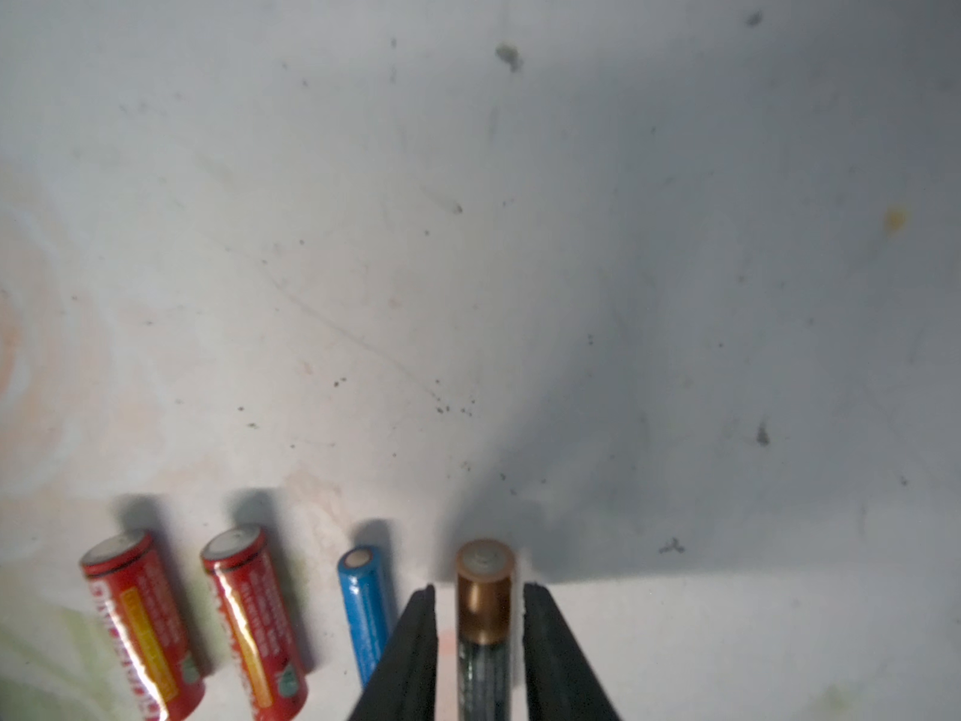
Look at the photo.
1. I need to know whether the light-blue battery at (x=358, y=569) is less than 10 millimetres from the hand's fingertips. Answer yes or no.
no
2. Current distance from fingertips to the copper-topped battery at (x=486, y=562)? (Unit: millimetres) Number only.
10
